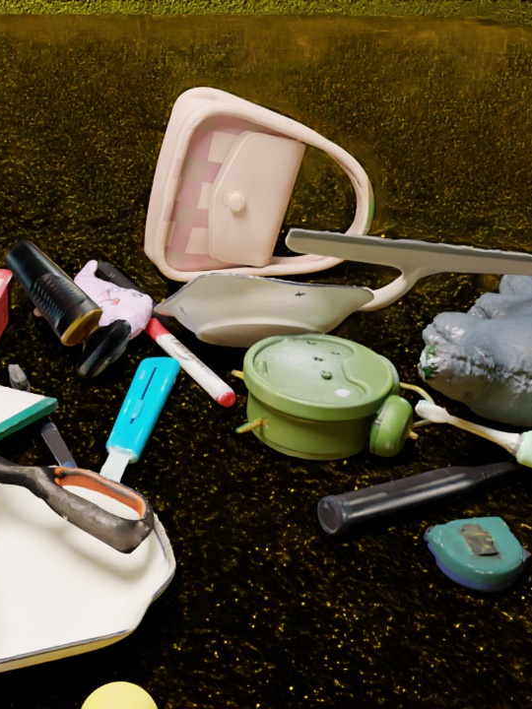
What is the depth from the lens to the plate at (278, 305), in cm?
78.7
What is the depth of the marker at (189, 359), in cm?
79.3
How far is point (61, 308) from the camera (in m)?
0.773
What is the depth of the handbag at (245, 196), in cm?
95.1
